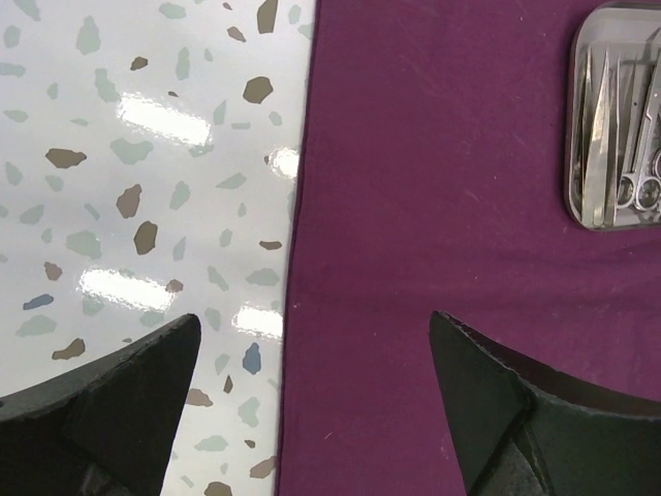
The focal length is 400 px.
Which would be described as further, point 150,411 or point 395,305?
point 395,305

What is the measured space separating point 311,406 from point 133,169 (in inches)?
7.60

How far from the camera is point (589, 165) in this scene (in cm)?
30.3

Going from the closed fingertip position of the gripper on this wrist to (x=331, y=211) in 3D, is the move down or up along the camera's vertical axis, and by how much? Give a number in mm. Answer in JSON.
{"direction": "up", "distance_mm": 51}

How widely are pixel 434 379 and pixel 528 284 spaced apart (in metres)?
0.104

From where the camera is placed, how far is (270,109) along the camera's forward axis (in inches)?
9.74

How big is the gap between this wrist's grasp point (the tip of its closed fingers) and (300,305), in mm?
124

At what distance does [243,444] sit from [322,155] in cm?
20.3

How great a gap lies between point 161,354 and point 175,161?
0.157 m

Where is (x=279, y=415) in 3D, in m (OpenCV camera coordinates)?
(-0.040, 0.115, 0.279)

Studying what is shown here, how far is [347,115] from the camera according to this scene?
259mm

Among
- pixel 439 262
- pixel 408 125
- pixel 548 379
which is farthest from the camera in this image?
pixel 439 262

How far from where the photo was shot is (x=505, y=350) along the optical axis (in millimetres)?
103

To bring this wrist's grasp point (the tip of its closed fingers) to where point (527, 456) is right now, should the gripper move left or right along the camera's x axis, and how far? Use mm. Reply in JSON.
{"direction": "right", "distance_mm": 45}

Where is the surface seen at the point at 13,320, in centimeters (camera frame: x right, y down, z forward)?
(-18.7, 4.0, 23.0)

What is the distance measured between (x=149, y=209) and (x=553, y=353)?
0.323 metres

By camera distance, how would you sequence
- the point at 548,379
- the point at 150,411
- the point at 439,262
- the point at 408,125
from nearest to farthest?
the point at 548,379
the point at 150,411
the point at 408,125
the point at 439,262

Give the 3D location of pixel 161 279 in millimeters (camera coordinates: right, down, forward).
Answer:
(-108, 17, 247)

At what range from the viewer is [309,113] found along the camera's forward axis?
252 mm

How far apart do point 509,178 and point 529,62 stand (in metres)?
0.083

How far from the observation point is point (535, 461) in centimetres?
7.4

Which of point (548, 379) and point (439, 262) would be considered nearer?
point (548, 379)

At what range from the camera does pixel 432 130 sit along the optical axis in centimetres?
27.5

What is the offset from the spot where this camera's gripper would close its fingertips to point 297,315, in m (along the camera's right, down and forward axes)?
(-0.018, 0.019, 0.123)

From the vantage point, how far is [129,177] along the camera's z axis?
234mm

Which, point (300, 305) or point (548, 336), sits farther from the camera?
point (548, 336)

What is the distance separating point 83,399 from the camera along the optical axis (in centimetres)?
7.8
